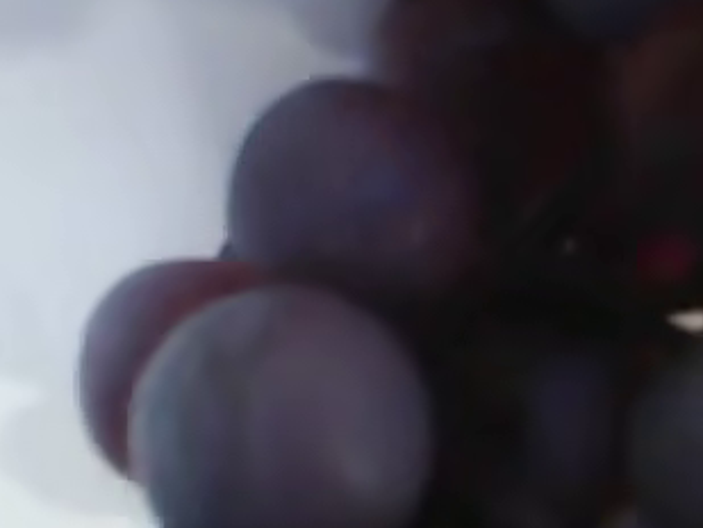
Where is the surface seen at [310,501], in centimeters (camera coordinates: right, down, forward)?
(-0.3, 1.5, 7.0)

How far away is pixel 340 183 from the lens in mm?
79

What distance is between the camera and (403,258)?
0.257ft

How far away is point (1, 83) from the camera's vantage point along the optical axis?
11.7 cm

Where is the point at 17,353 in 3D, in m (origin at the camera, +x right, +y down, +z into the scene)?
(-0.040, 0.011, 0.135)

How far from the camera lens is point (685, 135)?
0.239 ft

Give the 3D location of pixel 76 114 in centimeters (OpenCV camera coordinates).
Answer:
(-3.0, -1.6, 11.9)

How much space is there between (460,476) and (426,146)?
2.5cm

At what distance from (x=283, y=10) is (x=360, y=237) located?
44 millimetres

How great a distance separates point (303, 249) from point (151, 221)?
5.2 cm

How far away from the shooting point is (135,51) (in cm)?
11.6

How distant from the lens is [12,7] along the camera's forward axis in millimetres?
113

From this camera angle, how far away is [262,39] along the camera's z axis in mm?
116

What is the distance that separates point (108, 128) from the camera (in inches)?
4.74

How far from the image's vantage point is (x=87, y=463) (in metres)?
0.145

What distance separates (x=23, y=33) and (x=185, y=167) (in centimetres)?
2.2

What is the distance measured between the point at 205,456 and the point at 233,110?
2.27 inches

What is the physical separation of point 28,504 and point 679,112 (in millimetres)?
106
